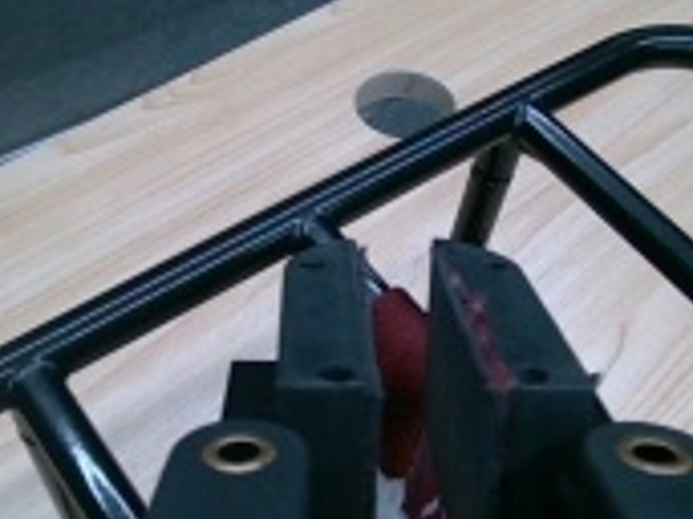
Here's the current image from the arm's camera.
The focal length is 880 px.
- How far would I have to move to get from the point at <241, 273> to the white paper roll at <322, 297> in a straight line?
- No white paper roll in view, so I can't say.
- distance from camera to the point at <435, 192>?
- Estimated at 39.6 centimeters.
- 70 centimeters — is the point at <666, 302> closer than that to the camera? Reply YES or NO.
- YES.
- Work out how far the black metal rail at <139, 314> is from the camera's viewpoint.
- Around 11.8 centimeters.
